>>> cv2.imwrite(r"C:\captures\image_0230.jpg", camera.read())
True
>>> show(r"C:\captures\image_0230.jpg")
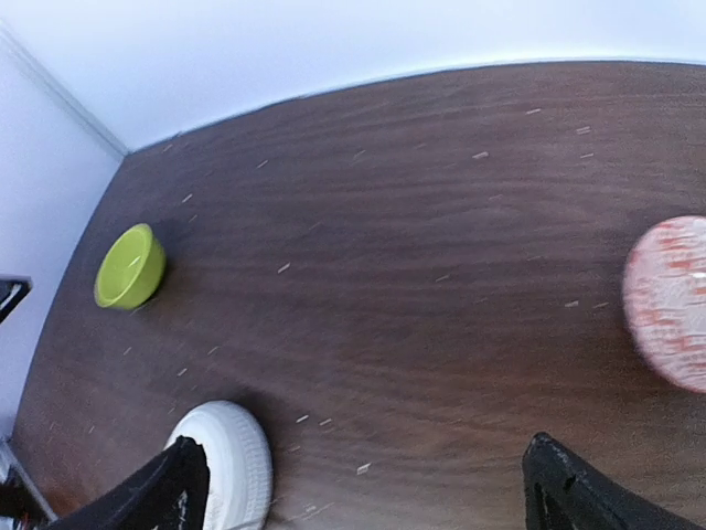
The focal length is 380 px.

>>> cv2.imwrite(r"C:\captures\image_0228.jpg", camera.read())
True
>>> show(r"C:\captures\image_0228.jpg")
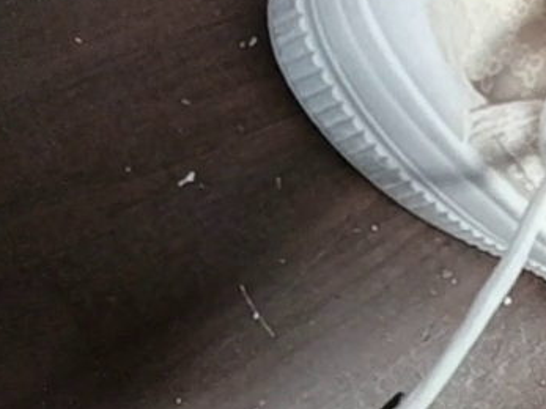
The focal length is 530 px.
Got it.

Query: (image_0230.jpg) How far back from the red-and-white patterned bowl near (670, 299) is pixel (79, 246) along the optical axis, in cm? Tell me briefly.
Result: Pixel (79, 246) is 42.3 centimeters farther back.
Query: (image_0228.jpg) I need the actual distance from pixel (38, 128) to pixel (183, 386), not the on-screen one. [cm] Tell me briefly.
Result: Somewhere around 8.7 centimeters.
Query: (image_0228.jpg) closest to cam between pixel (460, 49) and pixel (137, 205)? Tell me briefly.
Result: Pixel (460, 49) is closer.
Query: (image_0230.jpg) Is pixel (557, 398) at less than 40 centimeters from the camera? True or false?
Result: True
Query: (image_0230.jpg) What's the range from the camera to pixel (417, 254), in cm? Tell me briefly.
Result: 32.1 centimeters.
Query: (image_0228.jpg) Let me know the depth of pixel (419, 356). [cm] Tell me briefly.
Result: Looks like 16.4 centimeters.
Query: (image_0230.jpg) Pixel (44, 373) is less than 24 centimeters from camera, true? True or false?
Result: False
